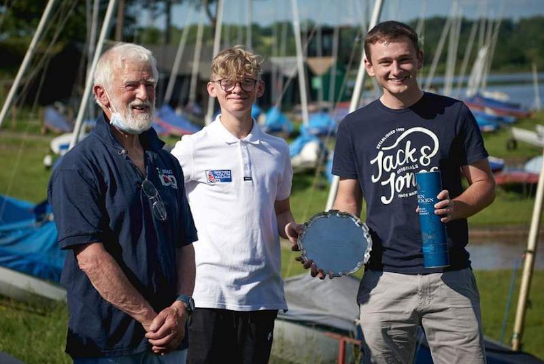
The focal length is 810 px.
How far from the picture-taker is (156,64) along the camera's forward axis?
331 cm

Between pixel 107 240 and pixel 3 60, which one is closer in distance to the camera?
pixel 107 240

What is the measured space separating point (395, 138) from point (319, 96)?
130 ft

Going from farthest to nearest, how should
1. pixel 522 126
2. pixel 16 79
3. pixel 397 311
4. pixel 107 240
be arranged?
pixel 522 126 > pixel 16 79 > pixel 397 311 > pixel 107 240

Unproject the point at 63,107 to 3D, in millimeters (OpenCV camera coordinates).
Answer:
(-9610, -3418, 37469)

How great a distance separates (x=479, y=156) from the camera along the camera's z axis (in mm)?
3689

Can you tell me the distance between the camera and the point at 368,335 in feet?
12.6

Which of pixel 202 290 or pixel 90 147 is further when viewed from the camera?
pixel 202 290

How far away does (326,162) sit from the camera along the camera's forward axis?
21109 millimetres

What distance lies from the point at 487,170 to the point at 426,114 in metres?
0.39

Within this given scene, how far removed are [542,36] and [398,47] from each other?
52.0 meters

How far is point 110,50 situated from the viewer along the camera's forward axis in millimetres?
3203

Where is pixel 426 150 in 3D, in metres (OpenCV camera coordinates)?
(0.70, -0.14, 3.68)

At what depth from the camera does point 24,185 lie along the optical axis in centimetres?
1777

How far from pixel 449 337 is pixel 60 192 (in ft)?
6.14

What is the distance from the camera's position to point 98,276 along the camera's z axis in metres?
2.98

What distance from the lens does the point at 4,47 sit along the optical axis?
40531 millimetres

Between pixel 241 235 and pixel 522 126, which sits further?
pixel 522 126

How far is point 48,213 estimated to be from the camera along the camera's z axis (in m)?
9.67

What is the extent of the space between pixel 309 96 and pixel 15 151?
3588 centimetres

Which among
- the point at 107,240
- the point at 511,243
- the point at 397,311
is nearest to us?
the point at 107,240

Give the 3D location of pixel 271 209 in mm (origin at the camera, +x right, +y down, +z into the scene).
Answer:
(-2, 138, 4008)

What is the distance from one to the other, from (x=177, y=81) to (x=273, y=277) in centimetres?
5582
